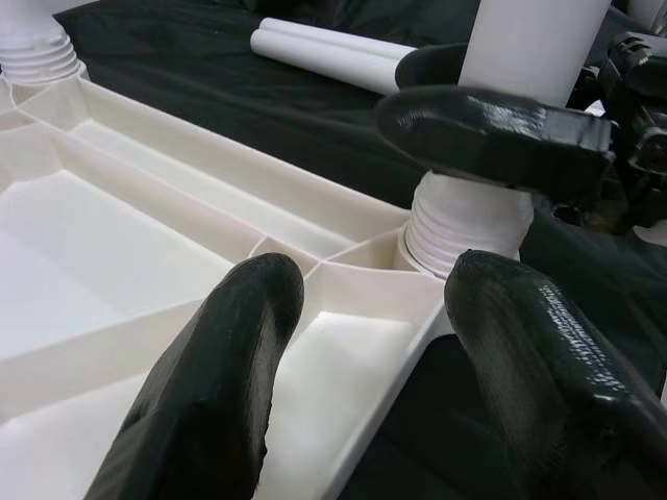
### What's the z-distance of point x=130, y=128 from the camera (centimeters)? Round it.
31

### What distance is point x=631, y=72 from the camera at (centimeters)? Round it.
12

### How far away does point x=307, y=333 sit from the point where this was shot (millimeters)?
194

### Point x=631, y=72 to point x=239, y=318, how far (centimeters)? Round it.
12

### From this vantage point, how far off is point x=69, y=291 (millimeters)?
207

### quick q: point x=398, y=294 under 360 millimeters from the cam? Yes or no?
yes

